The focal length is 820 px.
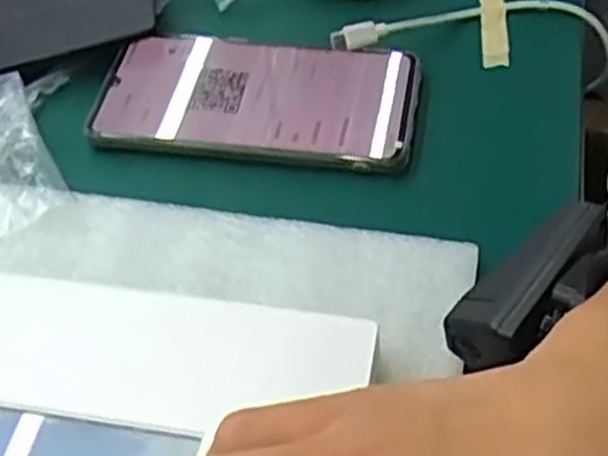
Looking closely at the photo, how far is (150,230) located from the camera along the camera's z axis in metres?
0.34

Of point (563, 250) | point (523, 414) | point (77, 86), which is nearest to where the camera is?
point (523, 414)

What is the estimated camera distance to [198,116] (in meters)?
0.38

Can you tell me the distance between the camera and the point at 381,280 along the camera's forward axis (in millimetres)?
316

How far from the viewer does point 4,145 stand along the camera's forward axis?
1.198ft

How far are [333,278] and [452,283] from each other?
4.6 centimetres

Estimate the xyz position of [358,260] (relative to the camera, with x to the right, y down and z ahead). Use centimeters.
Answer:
(2.2, 1.3, 32.3)

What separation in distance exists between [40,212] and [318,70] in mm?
144

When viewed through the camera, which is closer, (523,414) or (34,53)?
(523,414)

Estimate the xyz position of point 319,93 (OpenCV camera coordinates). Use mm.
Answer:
(7, -63, 382)

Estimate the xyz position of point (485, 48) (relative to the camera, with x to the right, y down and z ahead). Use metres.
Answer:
(0.090, -0.089, 0.399)

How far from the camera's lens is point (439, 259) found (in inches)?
12.61

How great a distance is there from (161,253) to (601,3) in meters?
0.85

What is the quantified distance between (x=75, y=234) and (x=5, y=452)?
0.10 metres

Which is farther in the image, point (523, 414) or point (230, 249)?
point (230, 249)

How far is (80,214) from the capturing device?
347mm

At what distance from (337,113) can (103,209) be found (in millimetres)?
112

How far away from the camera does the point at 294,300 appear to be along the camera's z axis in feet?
1.03

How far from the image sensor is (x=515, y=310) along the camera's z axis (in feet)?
0.87

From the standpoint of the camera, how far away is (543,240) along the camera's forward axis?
0.941ft

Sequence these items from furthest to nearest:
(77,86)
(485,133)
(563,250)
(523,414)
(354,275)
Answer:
(77,86) > (485,133) > (354,275) > (563,250) > (523,414)

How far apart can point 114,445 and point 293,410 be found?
8.5 centimetres
